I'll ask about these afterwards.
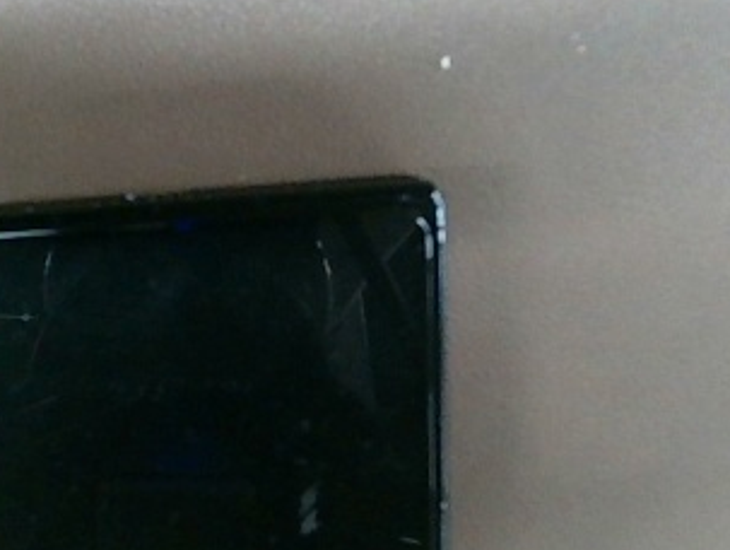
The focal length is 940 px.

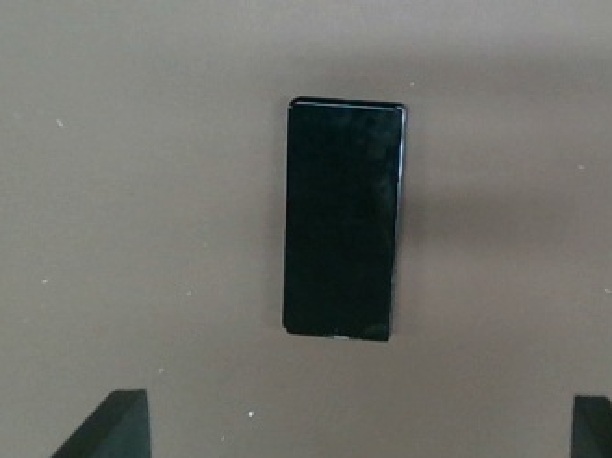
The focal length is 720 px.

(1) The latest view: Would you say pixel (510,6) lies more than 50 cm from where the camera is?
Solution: no
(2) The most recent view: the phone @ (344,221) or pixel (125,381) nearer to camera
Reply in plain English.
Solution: The phone @ (344,221) is closer.
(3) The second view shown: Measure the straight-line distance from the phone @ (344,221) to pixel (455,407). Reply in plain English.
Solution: It's about 15.6 cm.
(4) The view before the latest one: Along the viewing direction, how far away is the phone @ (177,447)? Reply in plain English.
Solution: Roughly 11.9 cm from the viewpoint.
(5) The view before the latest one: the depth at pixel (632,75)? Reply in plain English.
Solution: It's 12.8 cm away.
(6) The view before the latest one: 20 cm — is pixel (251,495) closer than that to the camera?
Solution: yes
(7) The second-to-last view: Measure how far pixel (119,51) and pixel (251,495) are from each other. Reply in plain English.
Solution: approx 6.0 cm
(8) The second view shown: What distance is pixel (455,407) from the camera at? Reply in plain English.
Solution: 50.0 cm or so.
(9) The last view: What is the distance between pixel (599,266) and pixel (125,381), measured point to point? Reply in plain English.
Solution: I'd say 33.3 cm.
